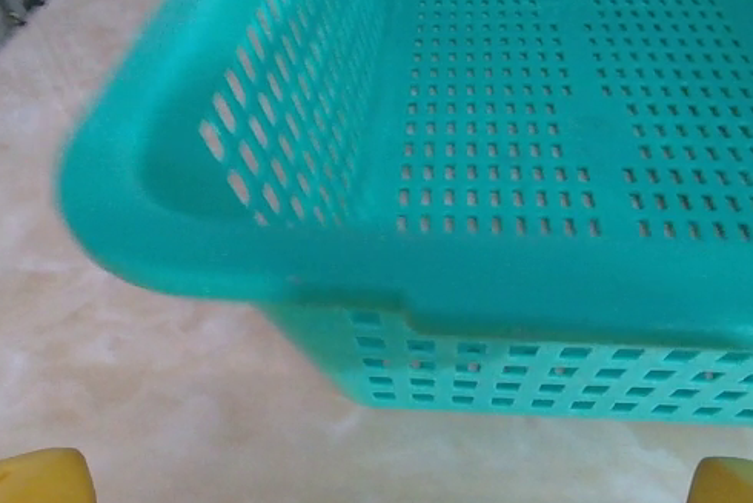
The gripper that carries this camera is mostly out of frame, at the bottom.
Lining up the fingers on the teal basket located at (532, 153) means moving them 6.1 centimetres right and 0.3 centimetres up.
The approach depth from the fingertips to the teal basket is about 18.2 centimetres.
